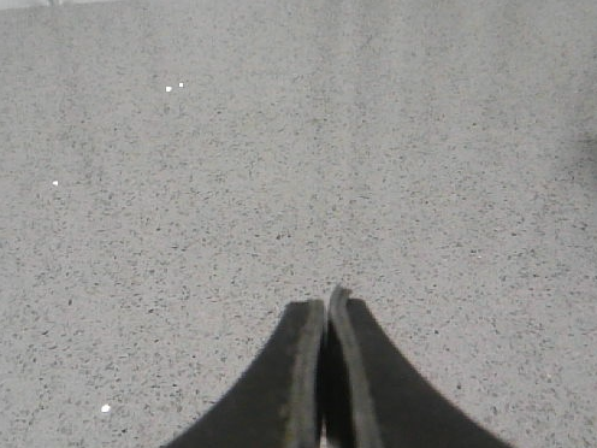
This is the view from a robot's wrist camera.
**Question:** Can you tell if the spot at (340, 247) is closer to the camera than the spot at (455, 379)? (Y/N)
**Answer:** N

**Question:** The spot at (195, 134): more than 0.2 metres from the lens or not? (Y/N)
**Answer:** Y

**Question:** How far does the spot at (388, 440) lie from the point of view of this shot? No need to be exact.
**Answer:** About 0.07 metres.

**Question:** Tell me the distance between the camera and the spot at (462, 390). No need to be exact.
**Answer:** It's about 0.30 metres away.

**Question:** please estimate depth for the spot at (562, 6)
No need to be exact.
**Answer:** It's 0.58 metres away.

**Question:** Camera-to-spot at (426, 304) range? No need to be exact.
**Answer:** I'd say 0.34 metres.

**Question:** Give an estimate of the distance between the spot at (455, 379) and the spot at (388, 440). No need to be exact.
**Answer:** My estimate is 0.25 metres.

